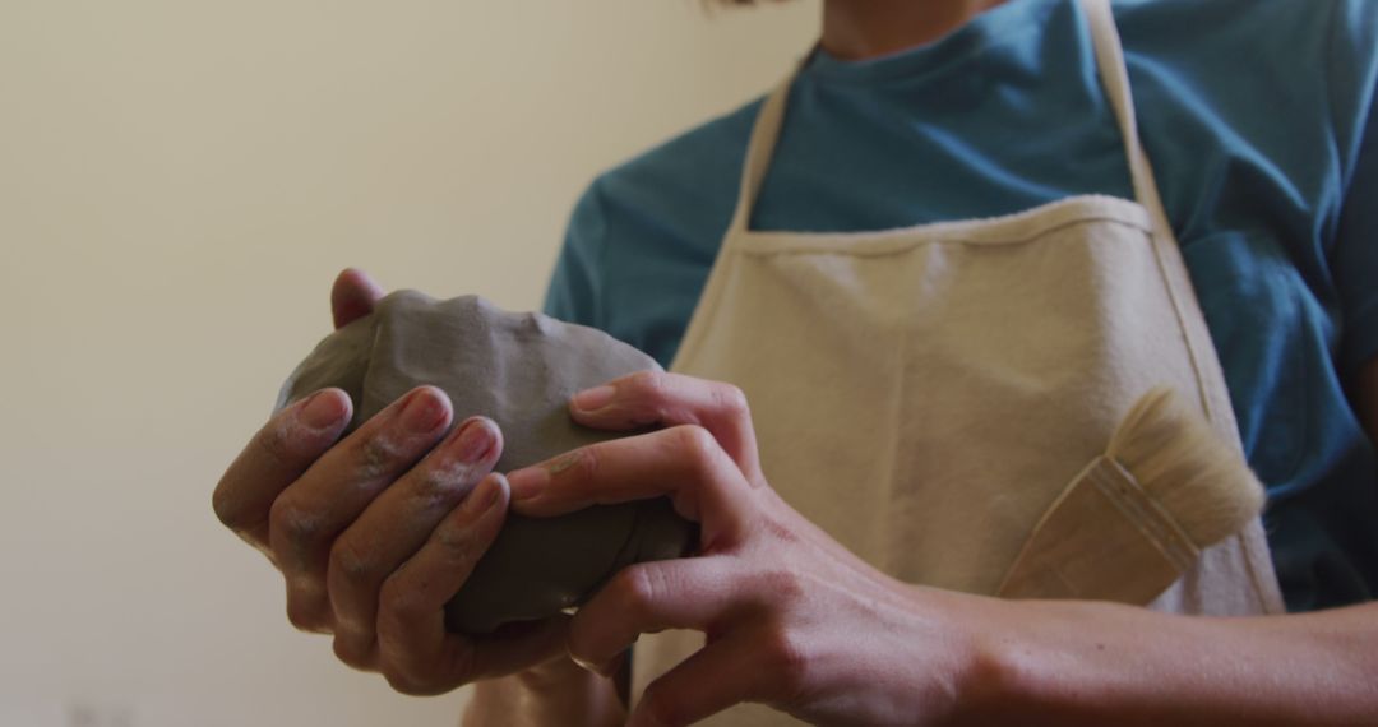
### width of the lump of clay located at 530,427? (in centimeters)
10.5

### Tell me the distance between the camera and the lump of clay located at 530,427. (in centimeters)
47.0

